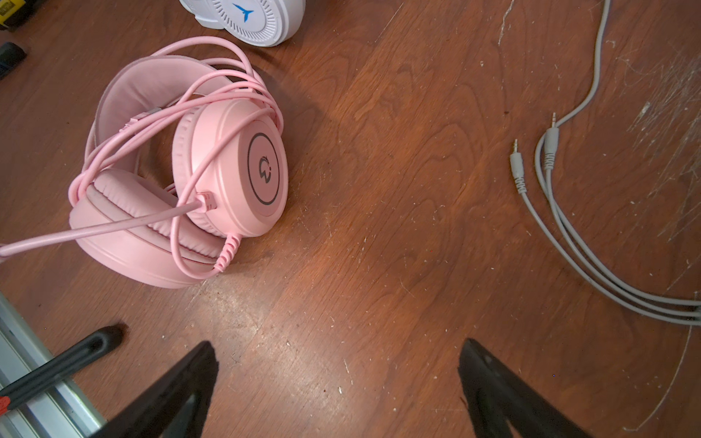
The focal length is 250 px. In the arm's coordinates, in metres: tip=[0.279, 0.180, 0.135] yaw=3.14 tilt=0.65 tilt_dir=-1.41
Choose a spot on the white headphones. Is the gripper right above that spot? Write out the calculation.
White headphones: pixel (261, 22)
Spot straight below the gripper: (351, 299)
Error right in the image ≈ -0.074 m
Error up in the image ≈ 0.232 m
Image right, in the arm's axes = (cos(yaw), sin(yaw)) = (cos(3.14), sin(3.14)) = (-1.000, 0.002)
Image up, in the arm's axes = (-sin(yaw), cos(yaw)) = (-0.002, -1.000)
Move = error right × image right + error up × image up = -0.074 × (-1.000, 0.002) + 0.232 × (-0.002, -1.000) = (0.074, -0.232) m
Goal = tip + move = (0.279, 0.180) + (0.074, -0.232) = (0.353, -0.052) m
Length of the move = √(0.074² + (-0.232)²) = 0.244 m
Lined up (within 0.02 m)? 0.244 ≥ 0.02, so no
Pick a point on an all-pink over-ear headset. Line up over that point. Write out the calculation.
All-pink over-ear headset: pixel (154, 90)
Spot straight below the gripper: (351, 299)
Error right in the image ≈ -0.198 m
Error up in the image ≈ 0.196 m
Image right, in the arm's axes = (cos(yaw), sin(yaw)) = (cos(3.14), sin(3.14)) = (-1.000, 0.002)
Image up, in the arm's axes = (-sin(yaw), cos(yaw)) = (-0.002, -1.000)
Move = error right × image right + error up × image up = -0.198 × (-1.000, 0.002) + 0.196 × (-0.002, -1.000) = (0.198, -0.196) m
Goal = tip + move = (0.279, 0.180) + (0.198, -0.196) = (0.477, -0.016) m
Length of the move = √(0.198² + (-0.196)²) = 0.279 m
Already lined up (within 0.02 m)? 0.279 ≥ 0.02, so no
